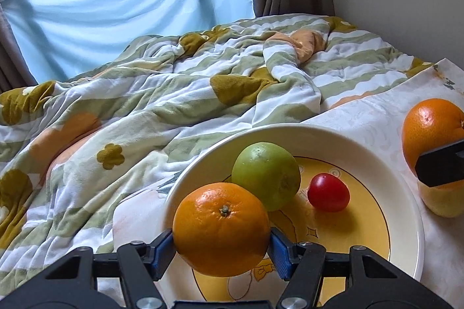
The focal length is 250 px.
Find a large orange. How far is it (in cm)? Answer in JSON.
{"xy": [222, 228], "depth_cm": 11.6}
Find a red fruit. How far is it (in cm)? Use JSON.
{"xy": [328, 194], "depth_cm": 16.8}
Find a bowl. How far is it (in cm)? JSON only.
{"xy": [381, 218], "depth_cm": 16.5}
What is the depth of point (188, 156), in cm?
51.6
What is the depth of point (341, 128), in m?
0.24
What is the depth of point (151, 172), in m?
0.50
